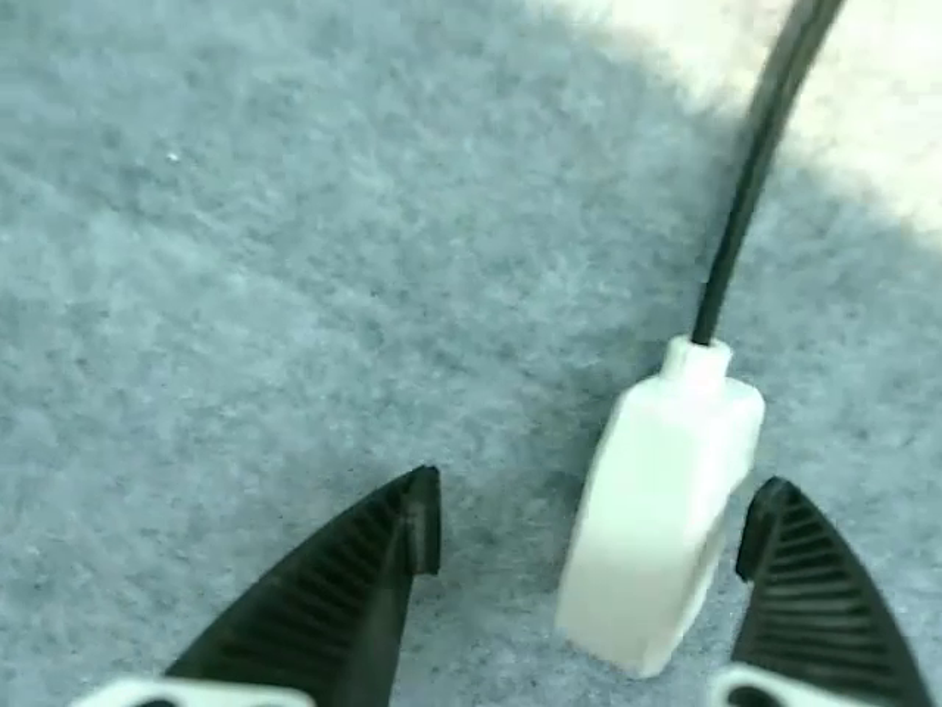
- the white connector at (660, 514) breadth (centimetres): 2.4
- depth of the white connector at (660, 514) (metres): 0.114
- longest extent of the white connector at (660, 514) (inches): 2.4
